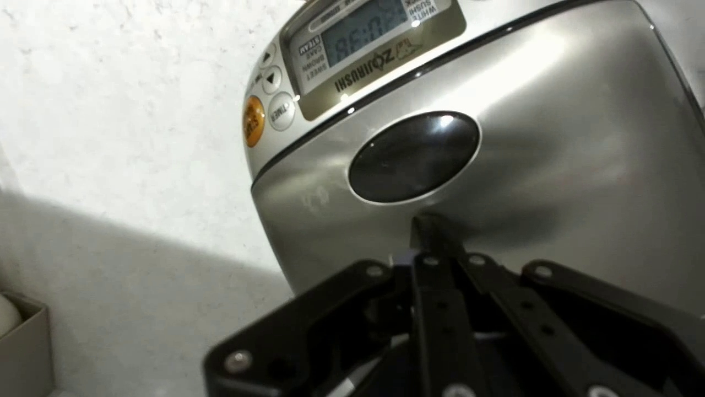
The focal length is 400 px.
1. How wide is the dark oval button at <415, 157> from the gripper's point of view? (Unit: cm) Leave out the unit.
3.3
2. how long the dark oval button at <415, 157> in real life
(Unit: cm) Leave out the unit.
6.1
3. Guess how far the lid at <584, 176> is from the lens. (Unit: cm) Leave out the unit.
16.1
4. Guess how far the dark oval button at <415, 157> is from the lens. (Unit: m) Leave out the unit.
0.175
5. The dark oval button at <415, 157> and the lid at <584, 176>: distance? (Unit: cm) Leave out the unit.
6.7
